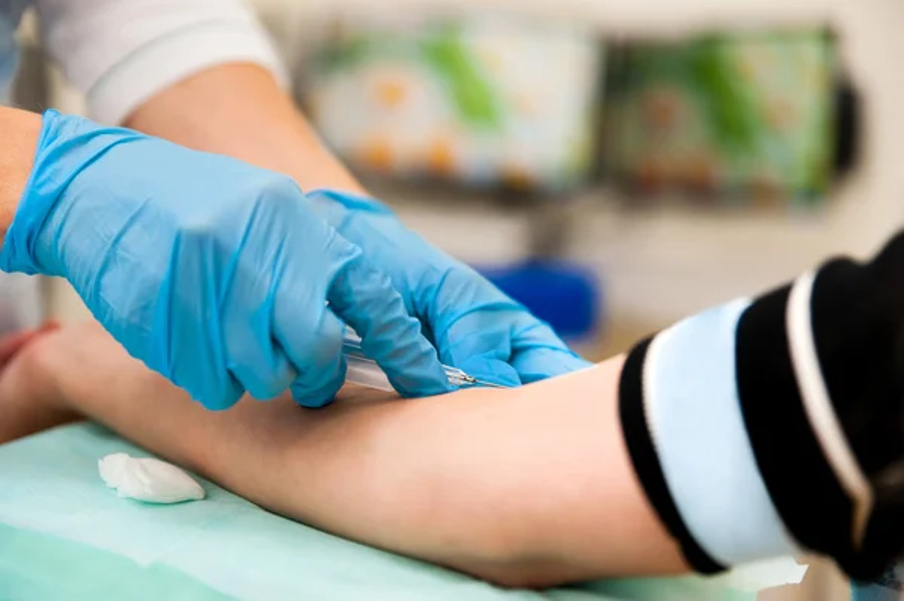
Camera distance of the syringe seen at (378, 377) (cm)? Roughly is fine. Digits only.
58
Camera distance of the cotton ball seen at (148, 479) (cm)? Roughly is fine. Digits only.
56
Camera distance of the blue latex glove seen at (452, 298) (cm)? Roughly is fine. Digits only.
65
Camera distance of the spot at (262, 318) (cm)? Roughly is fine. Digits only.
53
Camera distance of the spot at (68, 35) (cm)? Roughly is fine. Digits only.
76
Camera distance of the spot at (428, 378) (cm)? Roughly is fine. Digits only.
57
